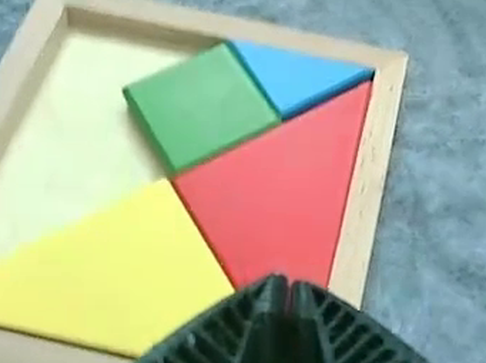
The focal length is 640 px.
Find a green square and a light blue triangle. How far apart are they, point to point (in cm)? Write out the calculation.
Green square: pixel (195, 108), depth: about 18.8 cm
Light blue triangle: pixel (298, 81), depth: about 19.6 cm
Offset in the image plane: about 3.1 cm
Depth offset = 19.6 - 18.8 = 0.8 cm
Total distance = sqrt(offset in the image plane^2 + depth offset^2) = sqrt(3.1^2 + 0.8^2) = 3.2 cm
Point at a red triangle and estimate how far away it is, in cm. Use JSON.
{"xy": [265, 202], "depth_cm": 17.6}
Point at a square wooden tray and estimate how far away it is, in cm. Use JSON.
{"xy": [3, 188], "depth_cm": 18.1}
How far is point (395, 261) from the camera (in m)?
0.179
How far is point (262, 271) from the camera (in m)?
0.166
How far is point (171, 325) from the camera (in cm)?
15.9
